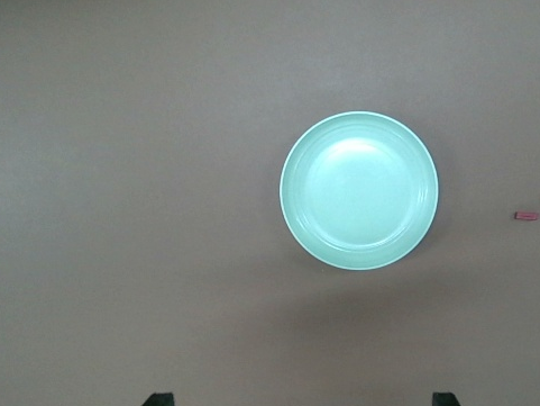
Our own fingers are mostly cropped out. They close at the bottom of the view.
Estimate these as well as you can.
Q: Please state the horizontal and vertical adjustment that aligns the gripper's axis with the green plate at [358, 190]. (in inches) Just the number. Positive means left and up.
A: -1.7, 3.4
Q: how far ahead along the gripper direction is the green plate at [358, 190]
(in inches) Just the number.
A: 15.9
